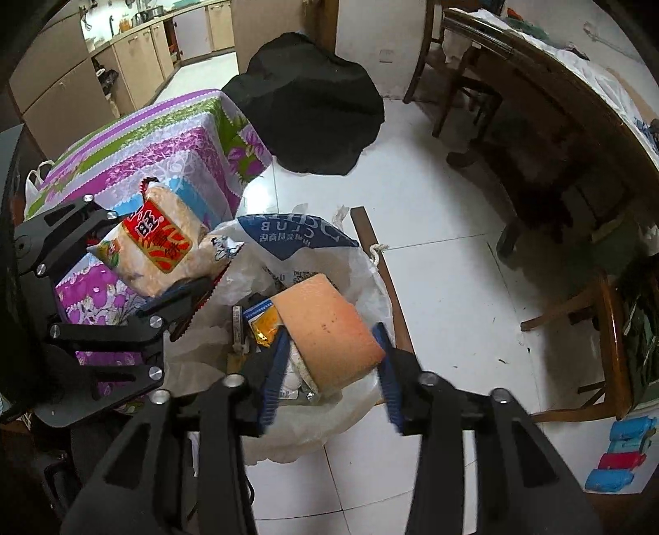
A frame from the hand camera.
The estimated width of the orange sponge block is 2.8cm.
From the camera's viewpoint, the farther of the orange sponge block and the white plastic bag at (287, 247) is the white plastic bag.
A string stretched from the orange sponge block at (340, 350) to the black bag at (314, 106) would measure 106.7cm.
The picture puts the black bag at (314, 106) at a depth of 88.2cm.
